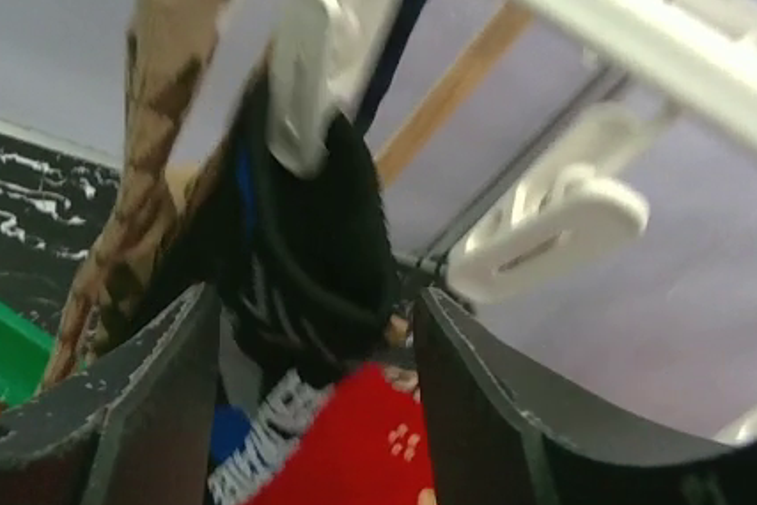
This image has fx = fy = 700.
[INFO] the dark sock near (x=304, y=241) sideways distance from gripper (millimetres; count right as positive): -2
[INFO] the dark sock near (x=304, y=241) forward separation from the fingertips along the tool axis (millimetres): 15
